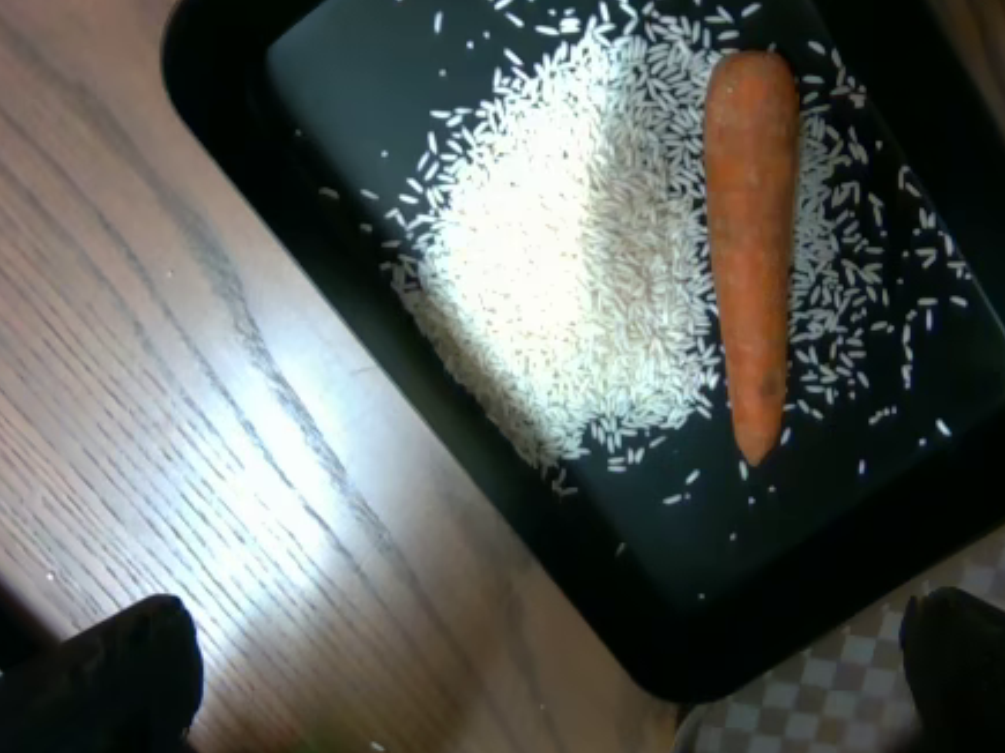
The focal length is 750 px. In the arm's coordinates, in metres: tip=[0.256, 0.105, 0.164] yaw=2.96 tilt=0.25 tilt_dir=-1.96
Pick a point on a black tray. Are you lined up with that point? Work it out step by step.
Black tray: pixel (733, 576)
Going straight down, the gripper lands at: (518, 363)
Offset right in the image ≈ 0.081 m
Offset up in the image ≈ -0.083 m
Image right, in the arm's axes = (cos(yaw), sin(yaw)) = (cos(2.96), sin(2.96)) = (-0.984, 0.181)
Image up, in the arm's axes = (-sin(yaw), cos(yaw)) = (-0.181, -0.984)
Move = offset right × image right + offset up × image up = 0.081 × (-0.984, 0.181) + (-0.083) × (-0.181, -0.984) = (-0.065, 0.096) m
Goal = tip + move = (0.256, 0.105) + (-0.065, 0.096) = (0.191, 0.201) m
Distance to move = √((-0.065)² + 0.096²) = 0.116 m
Lined up (within 0.02 m)? 0.116 ≥ 0.02, so no
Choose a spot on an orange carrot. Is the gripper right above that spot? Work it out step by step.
Orange carrot: pixel (754, 93)
Going straight down, the gripper lands at: (518, 363)
Offset right in the image ≈ 0.068 m
Offset up in the image ≈ 0.086 m
Image right, in the arm's axes = (cos(yaw), sin(yaw)) = (cos(2.96), sin(2.96)) = (-0.984, 0.181)
Image up, in the arm's axes = (-sin(yaw), cos(yaw)) = (-0.181, -0.984)
Move = offset right × image right + offset up × image up = 0.068 × (-0.984, 0.181) + 0.086 × (-0.181, -0.984) = (-0.082, -0.072) m
Goal = tip + move = (0.256, 0.105) + (-0.082, -0.072) = (0.174, 0.033) m
Distance to move = √((-0.082)² + (-0.072)²) = 0.109 m
Lined up (within 0.02 m)? 0.109 ≥ 0.02, so no
